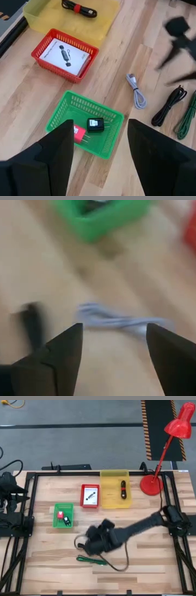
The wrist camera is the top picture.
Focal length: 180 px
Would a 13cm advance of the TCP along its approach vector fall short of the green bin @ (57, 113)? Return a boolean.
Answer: True
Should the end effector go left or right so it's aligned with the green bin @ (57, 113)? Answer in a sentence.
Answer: The answer is left.
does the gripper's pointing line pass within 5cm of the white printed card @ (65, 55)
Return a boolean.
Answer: False
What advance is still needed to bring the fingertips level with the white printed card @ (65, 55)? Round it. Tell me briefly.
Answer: 42cm ahead.
